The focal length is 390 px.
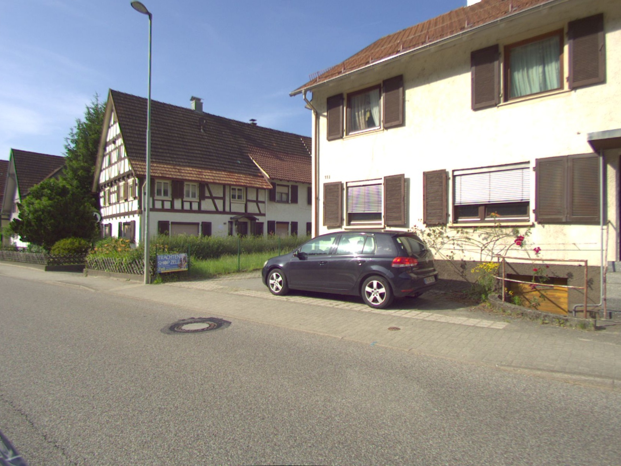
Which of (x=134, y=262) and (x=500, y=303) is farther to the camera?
(x=134, y=262)

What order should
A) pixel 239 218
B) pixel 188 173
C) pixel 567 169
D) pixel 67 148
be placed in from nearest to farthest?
pixel 567 169 < pixel 188 173 < pixel 239 218 < pixel 67 148

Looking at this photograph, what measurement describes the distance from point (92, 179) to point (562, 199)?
91.9ft

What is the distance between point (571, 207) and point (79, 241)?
2071 centimetres

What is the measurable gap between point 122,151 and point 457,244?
66.9 ft

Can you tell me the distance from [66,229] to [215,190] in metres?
8.36

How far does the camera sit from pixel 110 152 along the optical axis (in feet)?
80.6

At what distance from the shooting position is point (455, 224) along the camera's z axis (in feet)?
30.5

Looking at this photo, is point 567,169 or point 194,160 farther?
point 194,160

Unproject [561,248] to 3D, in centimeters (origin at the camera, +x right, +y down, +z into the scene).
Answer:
(490, 30, 789)

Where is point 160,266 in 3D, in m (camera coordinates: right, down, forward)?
(-4.55, 1.00, 11.52)

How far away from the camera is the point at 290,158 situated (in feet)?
102

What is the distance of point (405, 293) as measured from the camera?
23.1 feet

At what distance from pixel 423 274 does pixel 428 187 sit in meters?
2.82

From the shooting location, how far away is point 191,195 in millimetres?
22931

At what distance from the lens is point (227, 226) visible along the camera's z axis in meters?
24.2

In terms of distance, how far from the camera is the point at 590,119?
25.0 feet

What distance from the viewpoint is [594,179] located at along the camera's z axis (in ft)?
24.5

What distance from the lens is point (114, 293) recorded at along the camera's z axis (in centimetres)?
1029

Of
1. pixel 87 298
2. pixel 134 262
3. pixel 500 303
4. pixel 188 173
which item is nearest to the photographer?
pixel 500 303

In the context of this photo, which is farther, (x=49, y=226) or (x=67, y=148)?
(x=67, y=148)

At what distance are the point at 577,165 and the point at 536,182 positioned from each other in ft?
2.47

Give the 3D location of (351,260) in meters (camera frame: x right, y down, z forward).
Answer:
(0.78, 0.52, 7.47)
